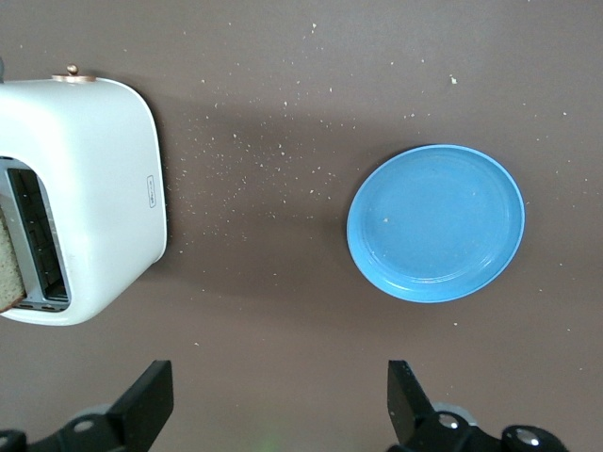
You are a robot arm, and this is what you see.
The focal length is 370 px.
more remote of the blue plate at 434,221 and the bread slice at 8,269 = blue plate
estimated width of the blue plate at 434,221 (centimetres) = 19.8
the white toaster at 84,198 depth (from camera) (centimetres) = 30.9
